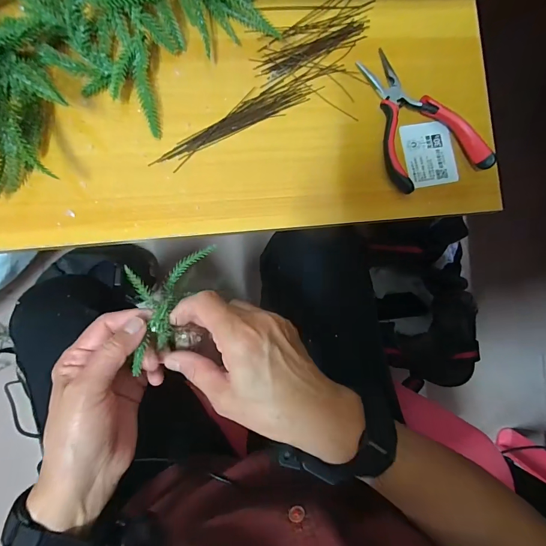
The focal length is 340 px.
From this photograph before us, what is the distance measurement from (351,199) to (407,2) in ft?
0.65

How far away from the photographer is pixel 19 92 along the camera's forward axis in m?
0.25

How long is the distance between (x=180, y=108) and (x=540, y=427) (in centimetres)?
110.9

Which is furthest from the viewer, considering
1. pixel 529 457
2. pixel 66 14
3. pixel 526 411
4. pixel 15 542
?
pixel 526 411

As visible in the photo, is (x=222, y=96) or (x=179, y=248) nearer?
(x=222, y=96)

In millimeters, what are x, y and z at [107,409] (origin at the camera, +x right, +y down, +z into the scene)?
(-112, 92, 227)

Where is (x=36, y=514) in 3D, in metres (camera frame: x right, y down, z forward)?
(-0.148, 0.151, 0.210)

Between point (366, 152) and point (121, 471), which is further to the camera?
point (366, 152)

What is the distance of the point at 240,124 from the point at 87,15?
0.14m

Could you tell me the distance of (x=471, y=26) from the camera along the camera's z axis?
0.32 m

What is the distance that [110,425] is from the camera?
0.745 ft

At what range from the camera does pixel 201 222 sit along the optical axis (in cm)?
28.3

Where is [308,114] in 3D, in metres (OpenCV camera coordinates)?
(0.031, -0.141, 0.298)

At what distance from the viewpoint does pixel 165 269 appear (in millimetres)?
787

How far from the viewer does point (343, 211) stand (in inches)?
11.62

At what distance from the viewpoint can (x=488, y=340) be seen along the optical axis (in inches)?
33.45

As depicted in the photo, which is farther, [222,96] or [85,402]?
[222,96]

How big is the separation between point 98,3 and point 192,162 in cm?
13.5

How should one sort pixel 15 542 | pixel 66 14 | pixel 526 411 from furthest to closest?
pixel 526 411
pixel 66 14
pixel 15 542

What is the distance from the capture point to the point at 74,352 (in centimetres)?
24.9

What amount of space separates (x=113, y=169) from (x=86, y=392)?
0.568 ft

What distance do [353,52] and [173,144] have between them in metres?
0.18

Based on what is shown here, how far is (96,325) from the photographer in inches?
10.15
